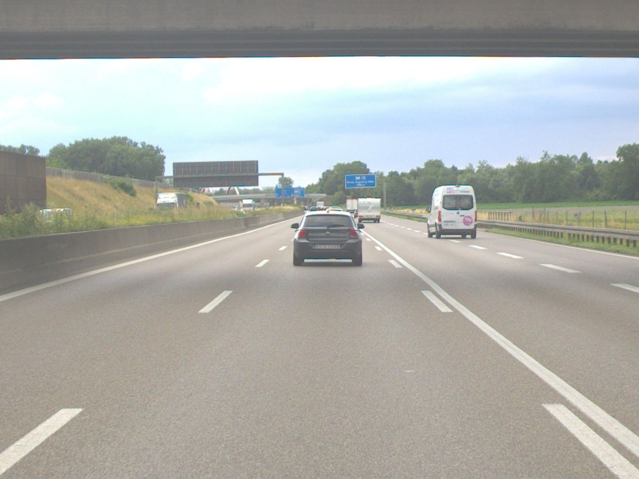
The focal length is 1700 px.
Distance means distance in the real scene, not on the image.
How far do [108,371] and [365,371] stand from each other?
2.34 m

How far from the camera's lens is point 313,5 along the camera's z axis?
31.6 meters

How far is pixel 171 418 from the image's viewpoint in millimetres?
12163

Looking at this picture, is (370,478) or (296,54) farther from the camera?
(296,54)

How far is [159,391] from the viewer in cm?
1403

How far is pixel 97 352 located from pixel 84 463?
774 centimetres

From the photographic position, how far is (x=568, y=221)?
7727 centimetres

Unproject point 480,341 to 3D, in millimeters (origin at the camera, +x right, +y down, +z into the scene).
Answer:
(1816, 1145, 19082)

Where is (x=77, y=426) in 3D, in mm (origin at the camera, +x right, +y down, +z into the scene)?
(-1668, 1279, 11746)

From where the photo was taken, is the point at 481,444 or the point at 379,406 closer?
the point at 481,444

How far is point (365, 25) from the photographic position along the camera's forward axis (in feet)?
104

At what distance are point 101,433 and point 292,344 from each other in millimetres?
7390

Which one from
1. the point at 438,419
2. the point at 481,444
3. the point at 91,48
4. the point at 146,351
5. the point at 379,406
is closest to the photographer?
the point at 481,444

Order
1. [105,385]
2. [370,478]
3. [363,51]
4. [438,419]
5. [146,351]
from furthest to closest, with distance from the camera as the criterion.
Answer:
[363,51] > [146,351] > [105,385] > [438,419] > [370,478]

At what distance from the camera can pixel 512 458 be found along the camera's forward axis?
33.3 feet

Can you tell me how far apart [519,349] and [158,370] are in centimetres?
420

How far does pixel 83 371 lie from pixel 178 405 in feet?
10.1

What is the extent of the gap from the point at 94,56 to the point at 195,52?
7.37 feet

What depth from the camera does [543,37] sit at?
34.8 m

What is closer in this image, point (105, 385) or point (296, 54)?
point (105, 385)

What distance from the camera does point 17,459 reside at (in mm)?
10122

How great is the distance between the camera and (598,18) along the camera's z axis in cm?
3248

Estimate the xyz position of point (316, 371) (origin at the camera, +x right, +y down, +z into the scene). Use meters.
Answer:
(-0.03, 1.20, 15.55)
